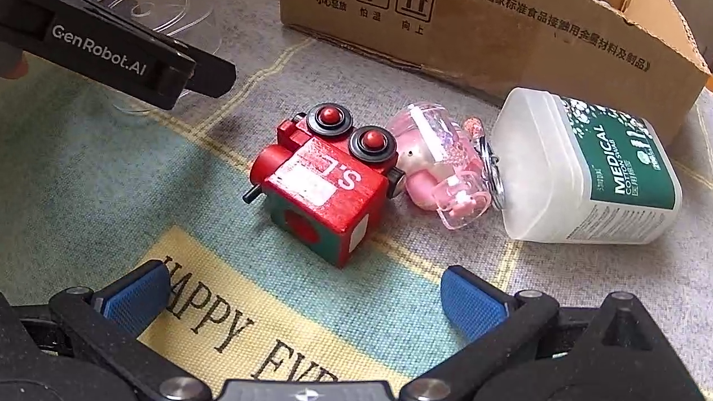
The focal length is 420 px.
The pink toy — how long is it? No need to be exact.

5 cm

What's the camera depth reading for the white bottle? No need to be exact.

13 cm

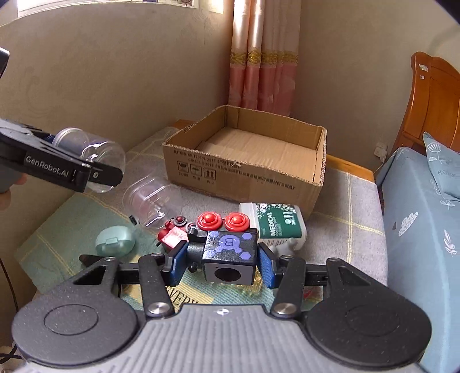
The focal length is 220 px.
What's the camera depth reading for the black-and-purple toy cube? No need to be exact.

12 cm

